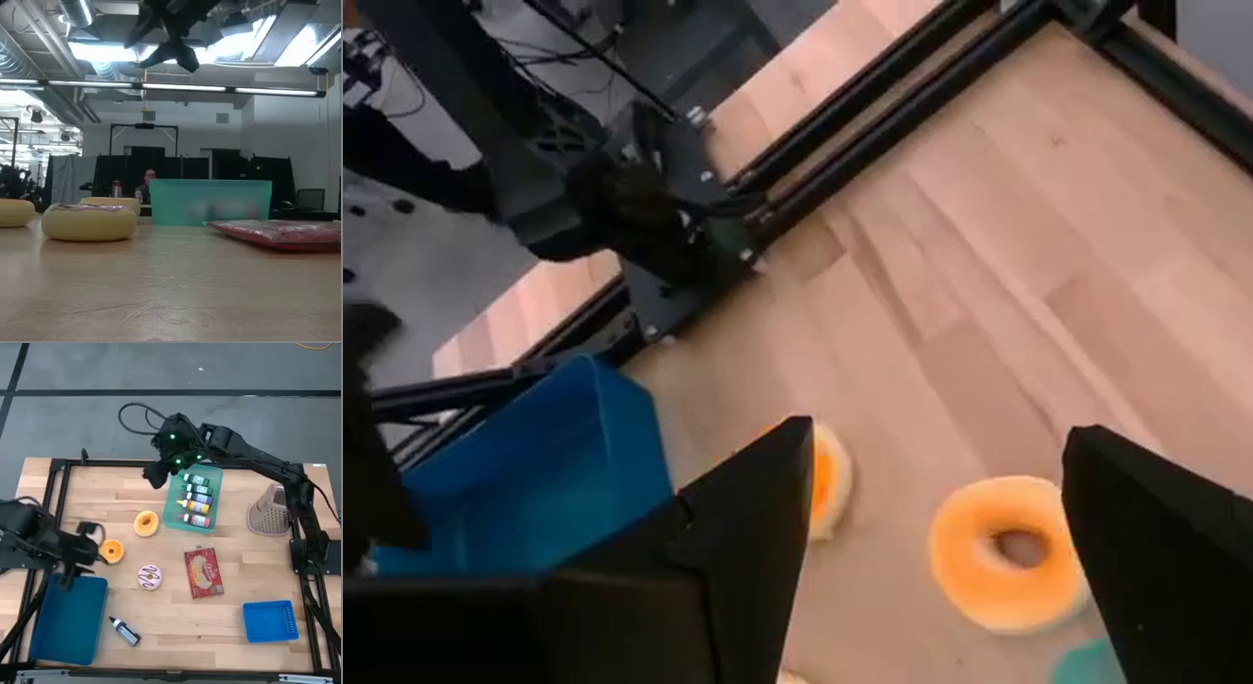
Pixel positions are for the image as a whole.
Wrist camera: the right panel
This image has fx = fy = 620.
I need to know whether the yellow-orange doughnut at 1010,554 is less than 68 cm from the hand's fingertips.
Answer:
Yes
